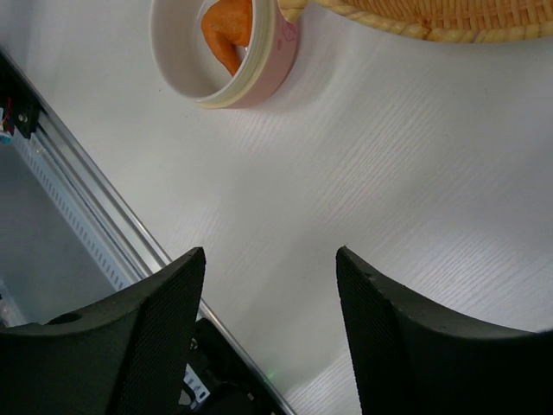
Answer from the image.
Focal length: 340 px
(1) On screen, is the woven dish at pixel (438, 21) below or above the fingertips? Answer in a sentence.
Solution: In the image, the woven dish at pixel (438, 21) is above the fingertips.
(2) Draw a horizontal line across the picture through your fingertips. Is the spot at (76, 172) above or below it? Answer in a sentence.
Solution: In the picture, the spot at (76, 172) is above the fingertips.
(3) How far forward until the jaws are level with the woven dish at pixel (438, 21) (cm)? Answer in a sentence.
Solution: The approach depth from the fingertips to the woven dish at pixel (438, 21) is about 12.5cm.
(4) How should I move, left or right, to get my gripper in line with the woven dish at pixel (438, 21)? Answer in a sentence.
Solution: To bring the tool in line with the woven dish at pixel (438, 21), nudge it right.
